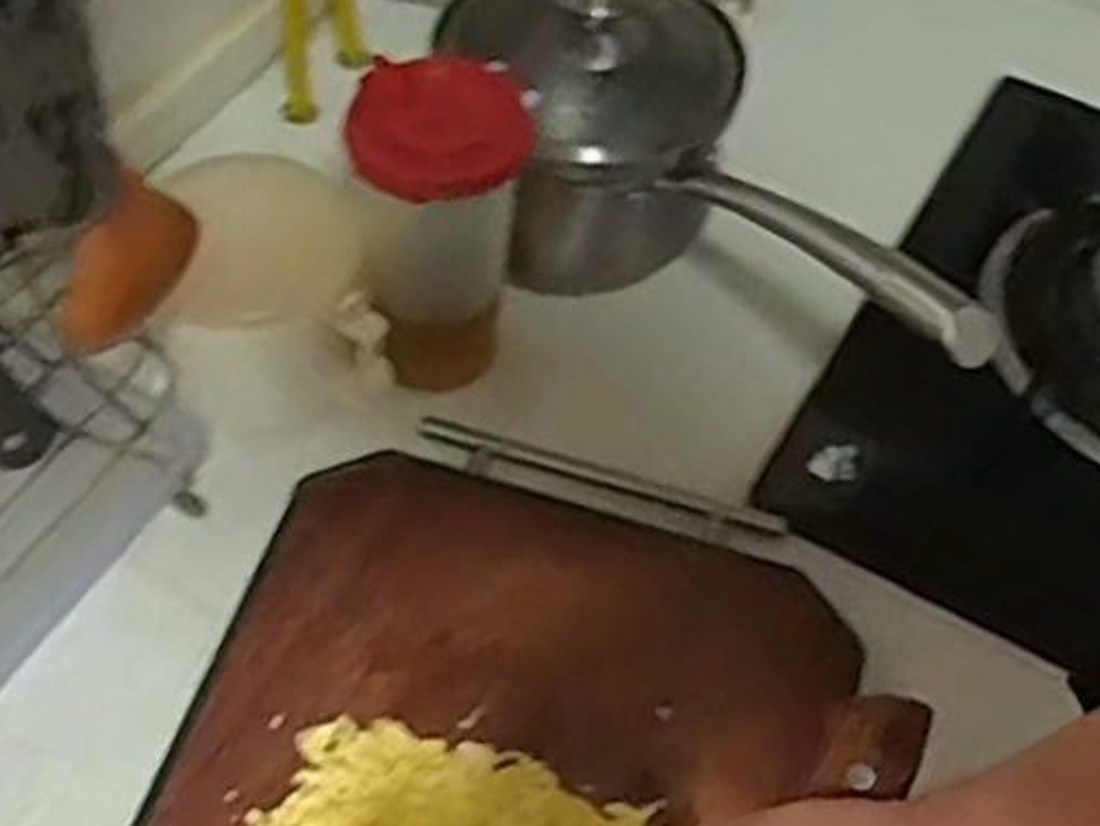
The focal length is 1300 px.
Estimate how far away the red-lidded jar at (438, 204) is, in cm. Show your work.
Edge pixels: (468, 59), (406, 388)
Actual span ≈ 17.2 cm
Span in pixels = √((468 - 406)² + (388 - 59)²) = 335 px
Distance = focal length · actual span / span in pixels = 1300 · 17.2 / 335 = 66.7 cm
